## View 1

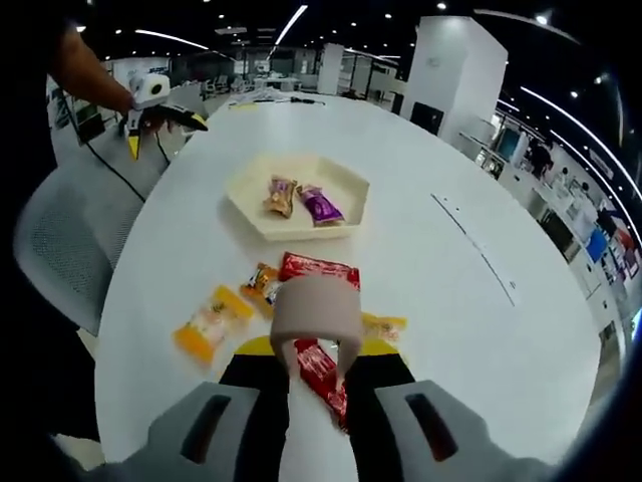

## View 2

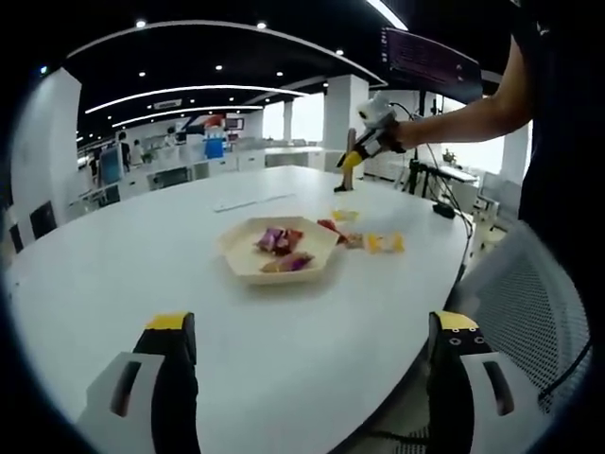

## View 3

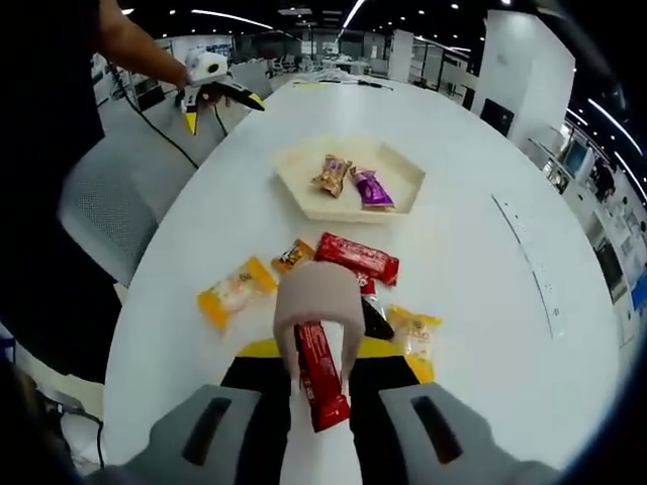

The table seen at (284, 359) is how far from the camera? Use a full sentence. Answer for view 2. The table seen at (284, 359) sits 7.1 inches from the camera.
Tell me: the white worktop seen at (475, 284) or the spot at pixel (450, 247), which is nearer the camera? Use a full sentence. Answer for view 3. In the depth comparison of the white worktop seen at (475, 284) and the spot at pixel (450, 247), the closer one is the white worktop seen at (475, 284).
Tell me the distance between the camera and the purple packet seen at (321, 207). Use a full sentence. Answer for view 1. The purple packet seen at (321, 207) is at a depth of 11.3 inches.
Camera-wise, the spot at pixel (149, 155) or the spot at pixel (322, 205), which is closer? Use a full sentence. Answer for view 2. Depth-wise, of the spot at pixel (149, 155) and the spot at pixel (322, 205), the nearer is the spot at pixel (322, 205).
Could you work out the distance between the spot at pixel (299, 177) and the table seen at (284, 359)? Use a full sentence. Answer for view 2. The distance of the spot at pixel (299, 177) from the table seen at (284, 359) is about 36.9 inches.
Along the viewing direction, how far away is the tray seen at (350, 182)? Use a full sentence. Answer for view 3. The range from the camera to the tray seen at (350, 182) is 11.7 inches.
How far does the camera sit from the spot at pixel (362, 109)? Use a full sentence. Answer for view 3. From the lens, the spot at pixel (362, 109) is about 22.8 inches away.
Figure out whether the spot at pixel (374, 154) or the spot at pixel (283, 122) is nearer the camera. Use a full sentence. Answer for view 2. Measured from the camera, the closer of the spot at pixel (283, 122) and the spot at pixel (374, 154) is the spot at pixel (374, 154).
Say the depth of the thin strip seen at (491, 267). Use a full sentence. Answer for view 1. Measured from the camera, the thin strip seen at (491, 267) is 11.1 inches away.
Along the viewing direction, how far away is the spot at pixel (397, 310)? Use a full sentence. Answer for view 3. The spot at pixel (397, 310) lies at roughly 7.2 inches from the camera.
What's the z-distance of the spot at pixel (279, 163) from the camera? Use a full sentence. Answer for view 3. The distance from the camera to the spot at pixel (279, 163) is 11.5 inches.
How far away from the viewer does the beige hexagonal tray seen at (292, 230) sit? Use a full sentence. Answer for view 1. As far as I can tell, the beige hexagonal tray seen at (292, 230) is 9.4 inches from the camera.
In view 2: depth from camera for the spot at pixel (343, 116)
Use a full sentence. The z-distance from the camera to the spot at pixel (343, 116) is 153.7 inches.
